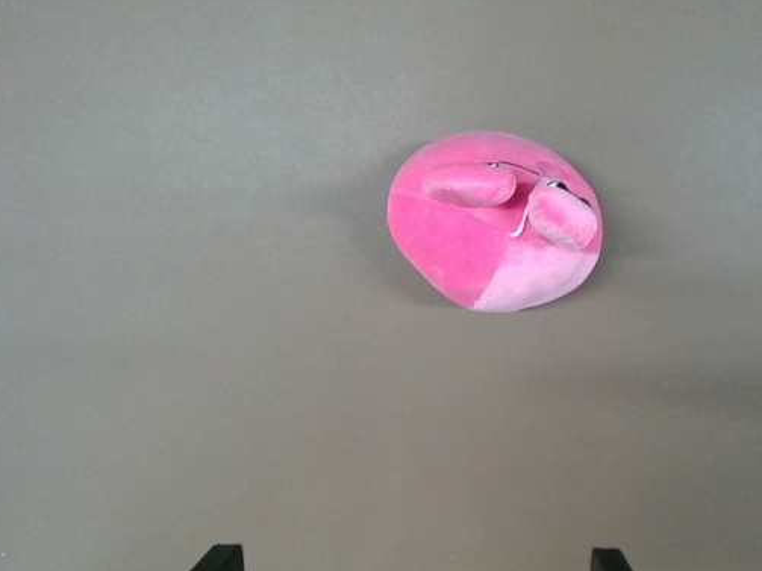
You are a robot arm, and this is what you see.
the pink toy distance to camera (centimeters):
43.0
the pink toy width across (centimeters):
16.8
